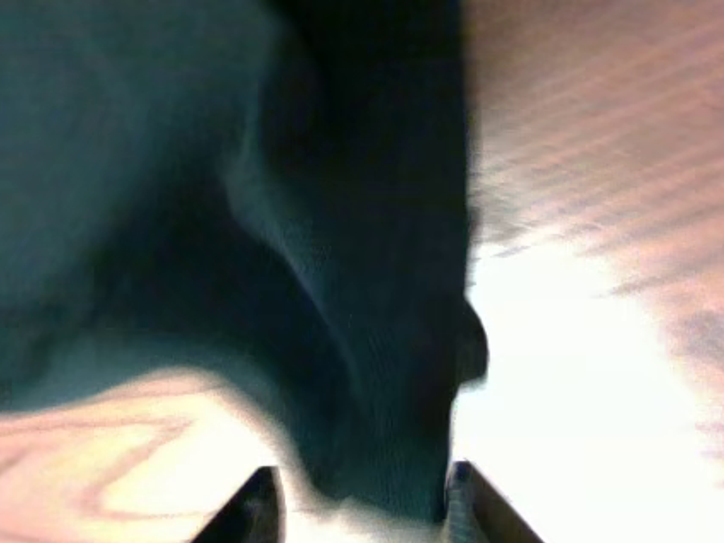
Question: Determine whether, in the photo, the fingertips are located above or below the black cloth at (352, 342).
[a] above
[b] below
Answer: b

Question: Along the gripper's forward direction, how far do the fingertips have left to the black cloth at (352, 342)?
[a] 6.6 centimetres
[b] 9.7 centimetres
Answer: b

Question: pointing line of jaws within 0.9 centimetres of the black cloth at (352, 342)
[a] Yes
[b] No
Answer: b

